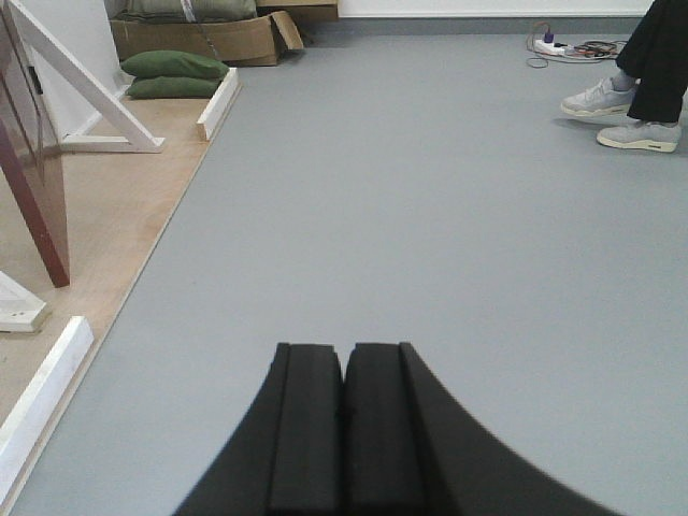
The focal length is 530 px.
> farther from camera: the surface at (409, 99) than the surface at (575, 152)?
yes
> What's the depth to the surface at (82, 144)? Roughly is fine. Spell it out.
two hundred eleven centimetres
> How far off is the surface at (645, 116) from whoever took this picture? Roughly is fine. Spell it out.
two hundred one centimetres
